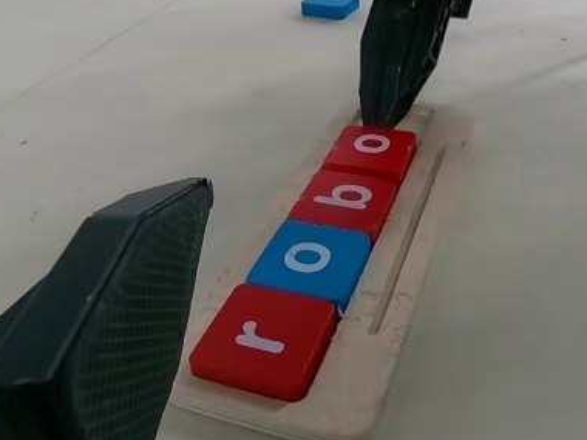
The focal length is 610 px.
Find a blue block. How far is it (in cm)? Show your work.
Location: (315, 261)
Edge pixels: (267, 245), (358, 274)
Apparent size = √((358 - 267)² + (274 - 245)²) = 96 px
Actual size ≈ 3.2 cm
Depth = focal length × actual size / apparent size = 610 × 3.2 / 96 = 20.3 cm
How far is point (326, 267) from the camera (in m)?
0.192
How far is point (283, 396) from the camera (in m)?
0.158
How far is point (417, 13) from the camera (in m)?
0.263
